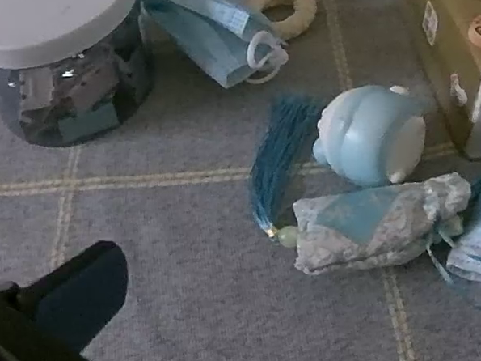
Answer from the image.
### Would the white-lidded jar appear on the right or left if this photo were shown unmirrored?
left

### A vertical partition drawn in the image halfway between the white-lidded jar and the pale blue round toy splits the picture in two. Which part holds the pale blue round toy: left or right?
right

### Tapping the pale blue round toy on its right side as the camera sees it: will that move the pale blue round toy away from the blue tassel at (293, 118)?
no

